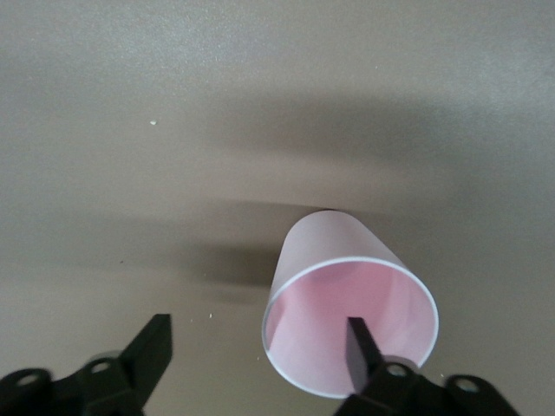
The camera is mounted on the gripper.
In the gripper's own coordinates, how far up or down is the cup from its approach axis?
Offset is 15 millimetres up.
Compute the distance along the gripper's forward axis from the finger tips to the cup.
About 63 millimetres.
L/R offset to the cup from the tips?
My estimate is 49 millimetres to the right.
